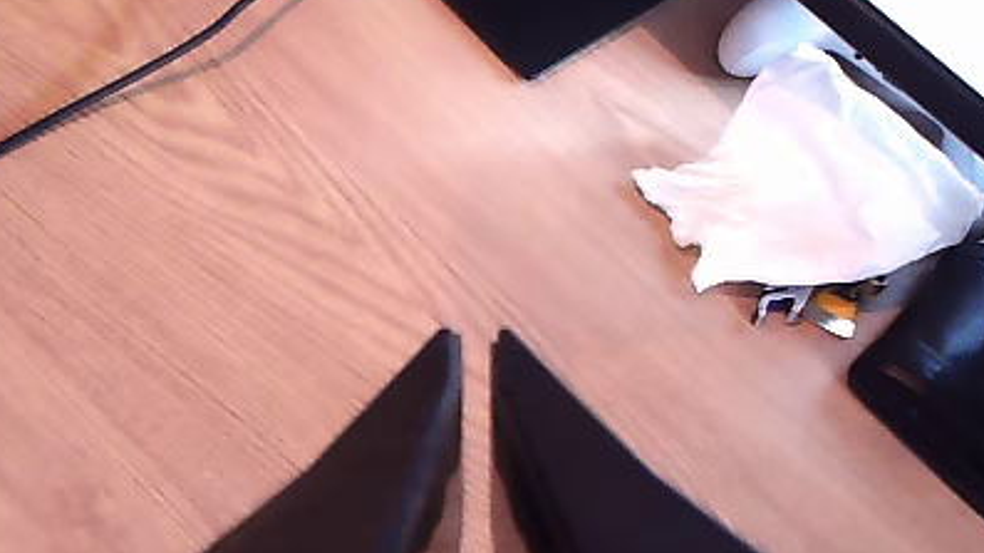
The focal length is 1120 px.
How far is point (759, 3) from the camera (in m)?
0.559
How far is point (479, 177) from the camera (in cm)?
48.7
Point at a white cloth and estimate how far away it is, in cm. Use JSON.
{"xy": [819, 189], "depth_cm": 48.1}
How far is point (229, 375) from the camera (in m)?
0.400
